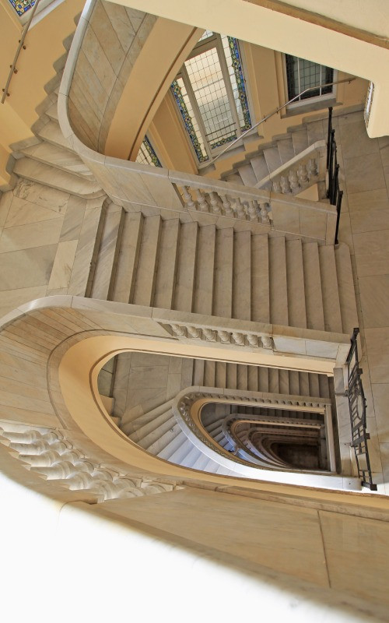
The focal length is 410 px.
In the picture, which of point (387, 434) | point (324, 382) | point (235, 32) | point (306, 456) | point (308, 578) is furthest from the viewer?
point (306, 456)

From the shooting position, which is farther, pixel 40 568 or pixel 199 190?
pixel 199 190

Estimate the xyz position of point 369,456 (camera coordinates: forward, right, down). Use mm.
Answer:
(4652, 1995, 1650)

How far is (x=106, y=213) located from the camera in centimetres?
502

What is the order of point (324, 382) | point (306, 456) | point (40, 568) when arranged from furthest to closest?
point (306, 456), point (324, 382), point (40, 568)

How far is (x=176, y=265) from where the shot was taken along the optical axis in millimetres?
5004

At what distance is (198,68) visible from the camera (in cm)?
808

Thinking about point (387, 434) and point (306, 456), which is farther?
point (306, 456)

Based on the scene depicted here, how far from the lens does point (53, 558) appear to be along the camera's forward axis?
35.5 inches

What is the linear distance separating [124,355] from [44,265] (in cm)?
519

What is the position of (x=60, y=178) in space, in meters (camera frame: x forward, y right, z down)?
(5.21, -1.71, -1.69)

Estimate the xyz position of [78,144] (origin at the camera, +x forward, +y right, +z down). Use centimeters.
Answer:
(448, -127, -183)

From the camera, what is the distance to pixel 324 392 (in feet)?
28.6

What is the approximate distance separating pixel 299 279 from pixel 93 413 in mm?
3045

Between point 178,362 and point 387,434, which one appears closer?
point 387,434

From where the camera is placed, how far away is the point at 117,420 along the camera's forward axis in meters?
9.15

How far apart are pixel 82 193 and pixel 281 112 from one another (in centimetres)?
519

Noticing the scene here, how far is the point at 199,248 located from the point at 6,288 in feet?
7.78

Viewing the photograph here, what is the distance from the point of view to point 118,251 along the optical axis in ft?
15.9

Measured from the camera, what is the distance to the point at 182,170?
9352 millimetres

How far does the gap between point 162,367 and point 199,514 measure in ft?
26.3

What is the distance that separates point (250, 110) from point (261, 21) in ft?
25.0

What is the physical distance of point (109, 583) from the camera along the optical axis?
2.48 ft
